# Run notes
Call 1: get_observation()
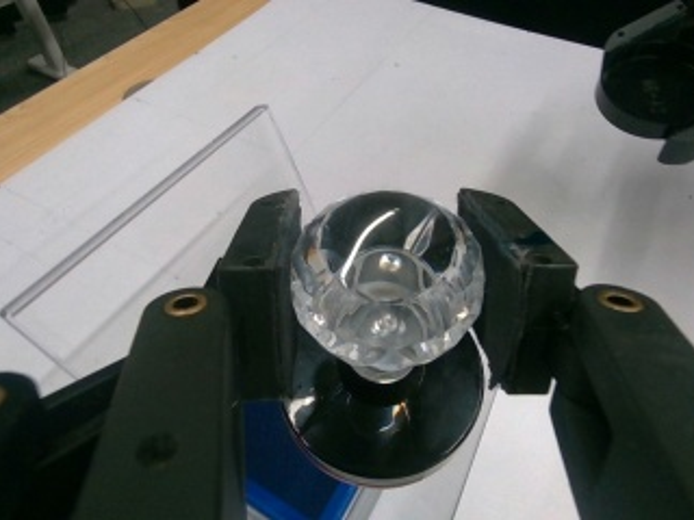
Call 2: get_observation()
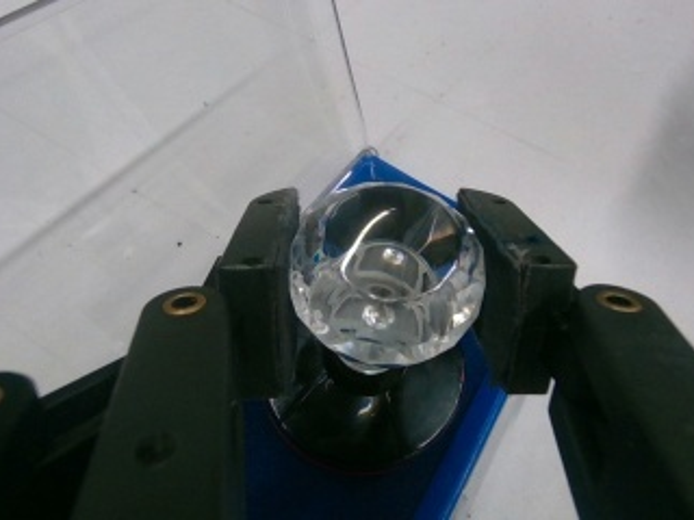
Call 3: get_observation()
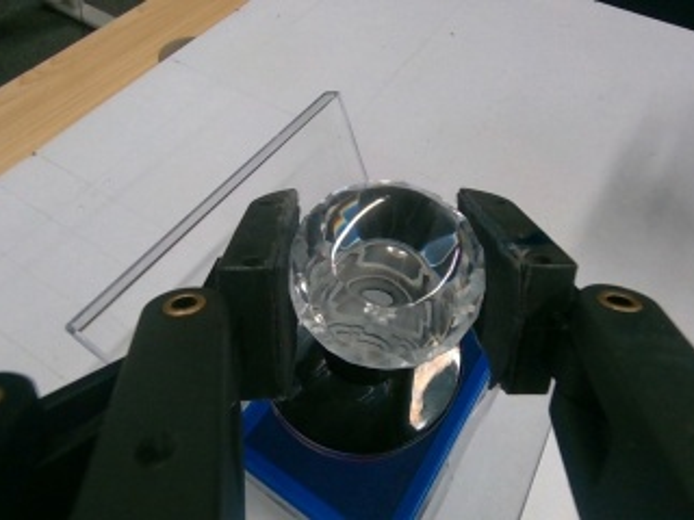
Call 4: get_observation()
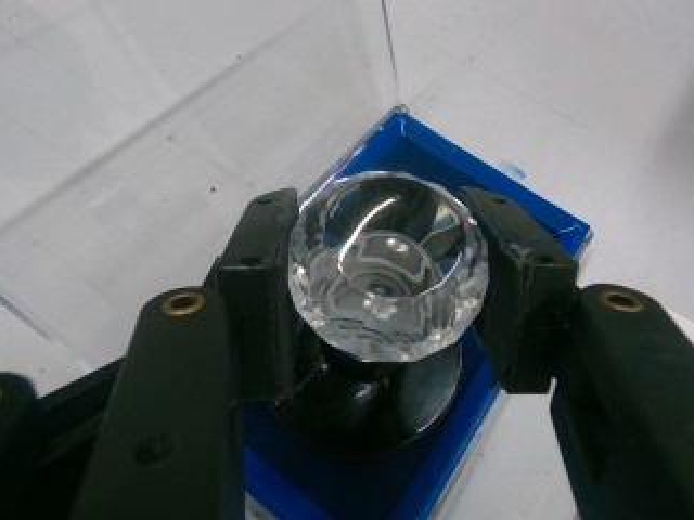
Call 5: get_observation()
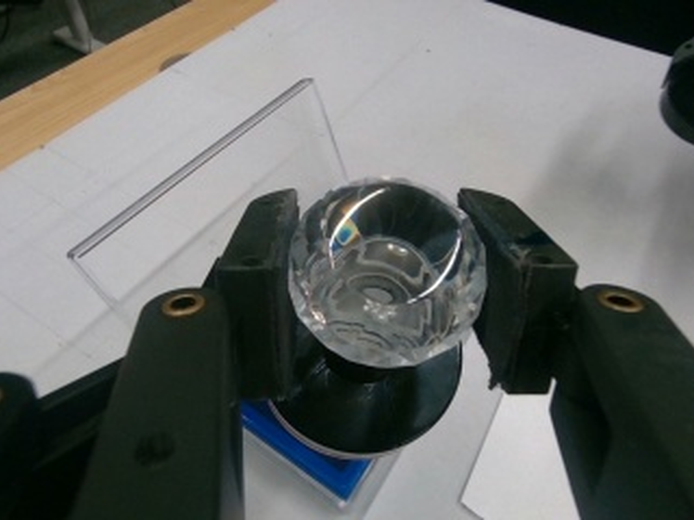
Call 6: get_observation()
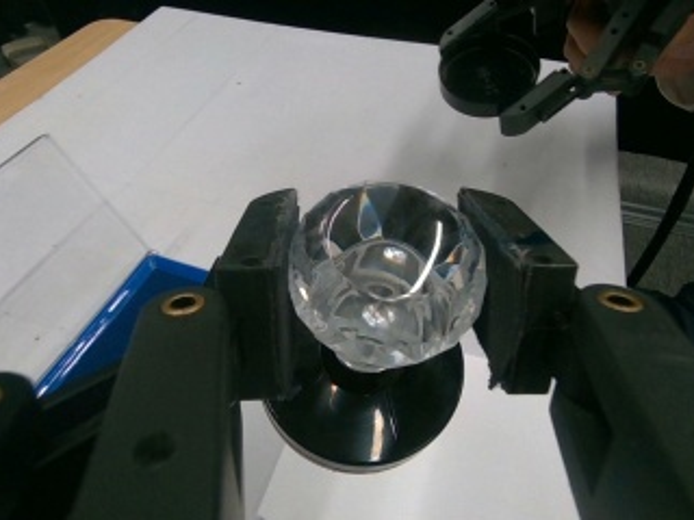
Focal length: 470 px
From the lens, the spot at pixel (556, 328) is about 81 millimeters away.
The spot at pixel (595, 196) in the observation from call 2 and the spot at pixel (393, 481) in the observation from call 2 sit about 151 millimeters from each other.
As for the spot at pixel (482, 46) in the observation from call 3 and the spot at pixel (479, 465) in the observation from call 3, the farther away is the spot at pixel (482, 46) in the observation from call 3.
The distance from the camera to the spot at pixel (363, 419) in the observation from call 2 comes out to 106 millimeters.
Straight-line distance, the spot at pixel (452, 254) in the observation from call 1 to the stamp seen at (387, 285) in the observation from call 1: 14 millimeters.
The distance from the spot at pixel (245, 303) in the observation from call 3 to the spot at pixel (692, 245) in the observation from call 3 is 301 millimeters.
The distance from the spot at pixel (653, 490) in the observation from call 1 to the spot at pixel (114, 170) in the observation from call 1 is 348 millimeters.
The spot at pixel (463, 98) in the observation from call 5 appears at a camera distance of 383 millimeters.
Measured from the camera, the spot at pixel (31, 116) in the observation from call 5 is 372 millimeters away.
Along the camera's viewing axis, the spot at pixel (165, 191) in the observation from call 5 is 183 millimeters out.
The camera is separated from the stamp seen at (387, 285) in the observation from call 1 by 87 millimeters.
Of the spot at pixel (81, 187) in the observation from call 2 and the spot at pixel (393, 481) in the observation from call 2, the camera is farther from the spot at pixel (81, 187) in the observation from call 2.
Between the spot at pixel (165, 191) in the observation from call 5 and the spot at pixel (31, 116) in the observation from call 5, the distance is 274 millimeters.
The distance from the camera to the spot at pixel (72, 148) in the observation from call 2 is 185 millimeters.
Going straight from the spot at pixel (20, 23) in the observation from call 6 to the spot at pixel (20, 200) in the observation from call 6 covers 2318 millimeters.
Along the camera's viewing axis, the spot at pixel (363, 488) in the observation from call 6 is 210 millimeters out.
